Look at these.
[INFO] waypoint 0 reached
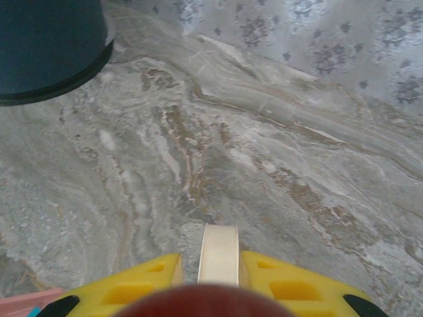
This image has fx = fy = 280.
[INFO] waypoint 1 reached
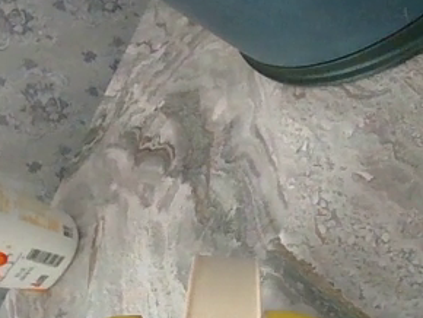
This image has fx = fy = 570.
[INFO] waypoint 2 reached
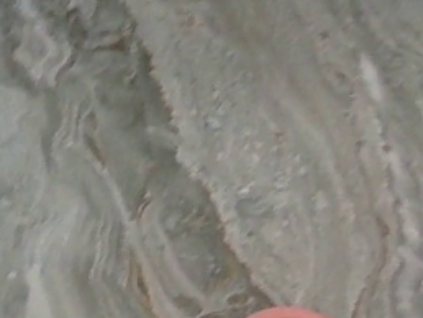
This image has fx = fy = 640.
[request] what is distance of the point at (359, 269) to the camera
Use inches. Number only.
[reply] 10.4
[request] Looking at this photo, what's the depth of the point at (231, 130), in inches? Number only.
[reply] 10.8
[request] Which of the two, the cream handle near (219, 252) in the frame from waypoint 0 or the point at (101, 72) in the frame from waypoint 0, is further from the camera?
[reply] point at (101, 72) in the frame from waypoint 0
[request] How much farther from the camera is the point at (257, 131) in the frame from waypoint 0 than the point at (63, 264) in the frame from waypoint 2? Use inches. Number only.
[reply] 5.4
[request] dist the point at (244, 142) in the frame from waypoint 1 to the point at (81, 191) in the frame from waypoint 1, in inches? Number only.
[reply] 7.5
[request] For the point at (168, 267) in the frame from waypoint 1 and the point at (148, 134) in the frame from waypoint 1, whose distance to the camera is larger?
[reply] point at (148, 134) in the frame from waypoint 1
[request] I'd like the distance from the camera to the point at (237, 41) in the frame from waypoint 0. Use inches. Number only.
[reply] 17.2
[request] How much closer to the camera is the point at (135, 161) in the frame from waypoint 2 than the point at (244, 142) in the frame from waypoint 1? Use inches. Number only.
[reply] 2.7
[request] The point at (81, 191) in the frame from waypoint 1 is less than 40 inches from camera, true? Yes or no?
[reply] Yes.
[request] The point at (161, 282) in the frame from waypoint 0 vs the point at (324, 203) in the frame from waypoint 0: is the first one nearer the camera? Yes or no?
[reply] Yes.
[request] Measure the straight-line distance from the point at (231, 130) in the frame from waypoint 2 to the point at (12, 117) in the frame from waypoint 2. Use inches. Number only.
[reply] 3.5
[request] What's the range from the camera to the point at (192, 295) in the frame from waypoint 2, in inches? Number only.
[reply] 8.7
